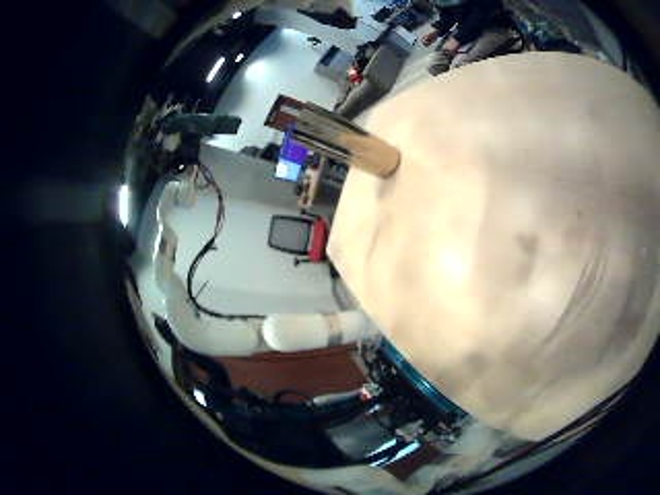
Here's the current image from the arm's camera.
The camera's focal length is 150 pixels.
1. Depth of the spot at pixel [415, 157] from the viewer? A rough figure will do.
38 cm.
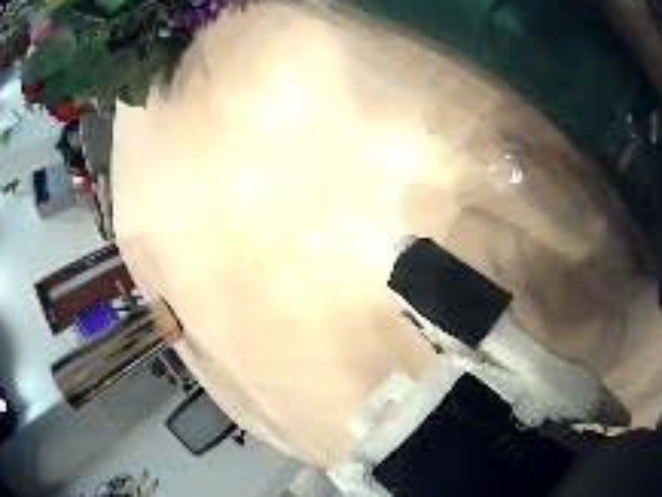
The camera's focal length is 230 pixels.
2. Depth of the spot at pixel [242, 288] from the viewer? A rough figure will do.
19 cm.
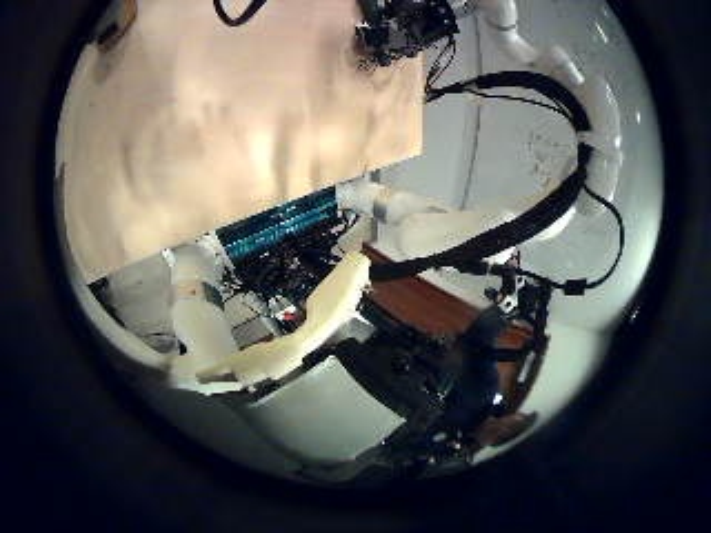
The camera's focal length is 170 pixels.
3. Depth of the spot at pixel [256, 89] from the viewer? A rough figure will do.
24 cm.
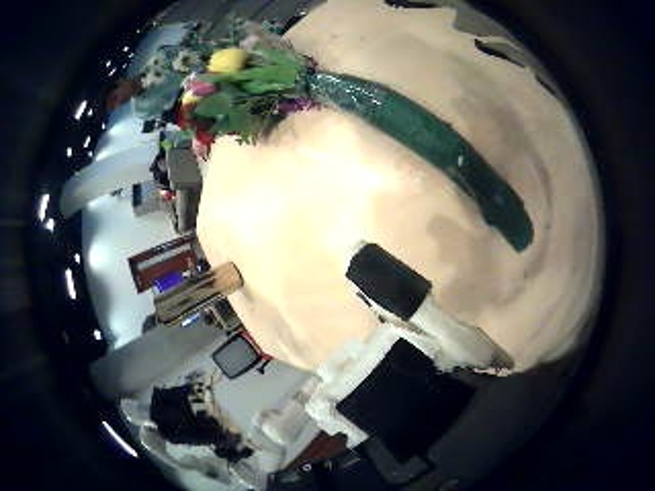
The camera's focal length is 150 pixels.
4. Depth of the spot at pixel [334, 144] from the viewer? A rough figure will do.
17 cm.
